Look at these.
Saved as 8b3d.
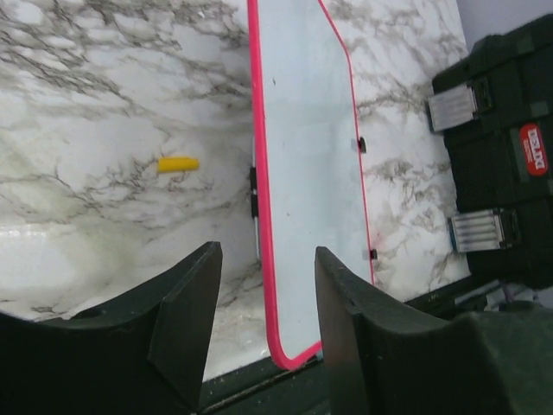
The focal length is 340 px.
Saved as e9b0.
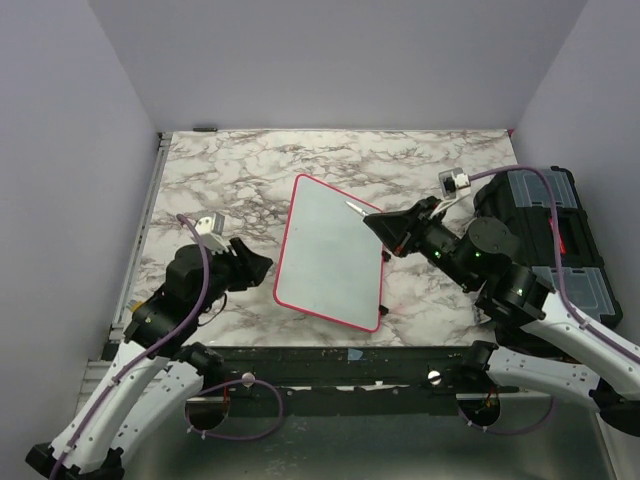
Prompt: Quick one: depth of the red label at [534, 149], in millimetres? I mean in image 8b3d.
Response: 511 millimeters.

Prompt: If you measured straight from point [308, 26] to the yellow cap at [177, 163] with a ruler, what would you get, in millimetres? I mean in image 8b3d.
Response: 186 millimeters.

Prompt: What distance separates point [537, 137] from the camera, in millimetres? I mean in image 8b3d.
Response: 507 millimeters.

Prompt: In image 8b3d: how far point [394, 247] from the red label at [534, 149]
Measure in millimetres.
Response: 262 millimeters.

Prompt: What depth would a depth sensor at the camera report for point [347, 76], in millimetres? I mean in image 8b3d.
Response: 456 millimeters.

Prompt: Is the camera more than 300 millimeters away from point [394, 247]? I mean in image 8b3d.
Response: Yes.

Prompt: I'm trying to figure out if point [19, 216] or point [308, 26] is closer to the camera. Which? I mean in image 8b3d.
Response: Point [19, 216].

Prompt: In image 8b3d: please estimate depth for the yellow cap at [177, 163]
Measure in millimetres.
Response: 343 millimeters.

